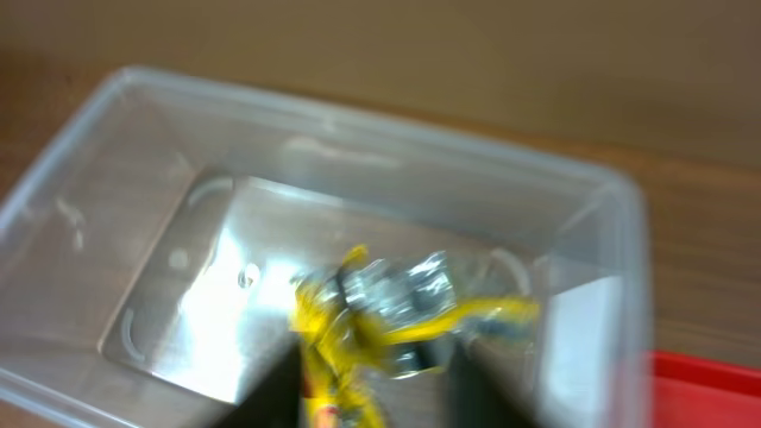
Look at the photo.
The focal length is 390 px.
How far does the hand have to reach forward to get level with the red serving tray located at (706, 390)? 3.8 in
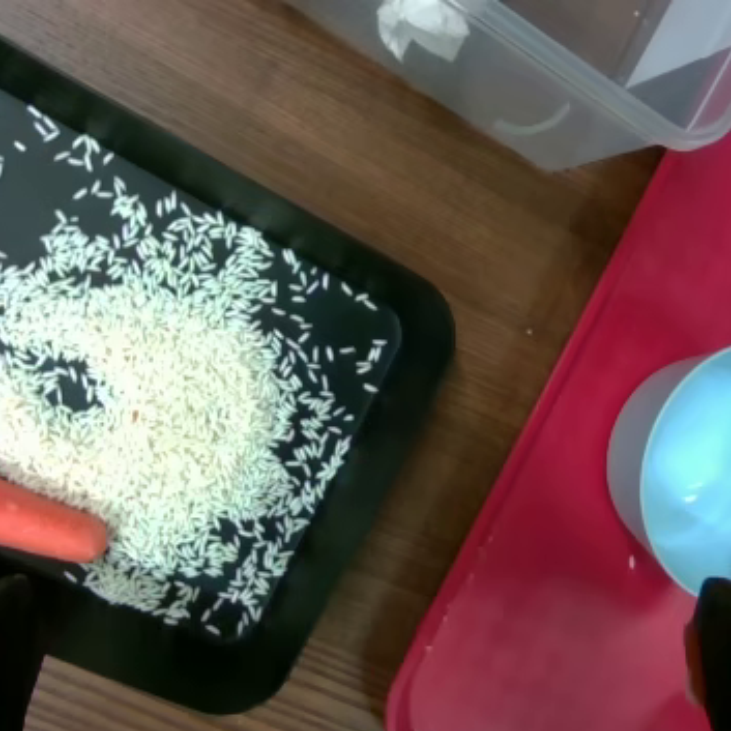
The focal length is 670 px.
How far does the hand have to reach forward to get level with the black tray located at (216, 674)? 5.1 in
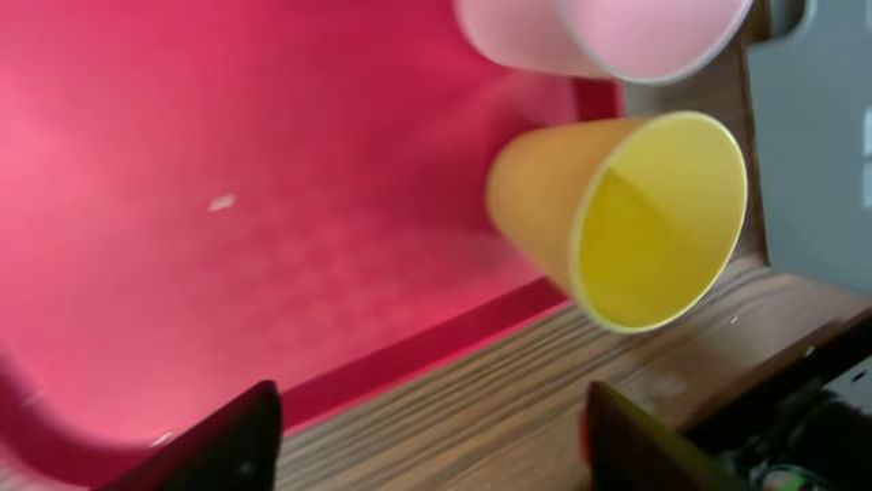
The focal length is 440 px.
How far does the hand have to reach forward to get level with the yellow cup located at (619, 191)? 4.6 in
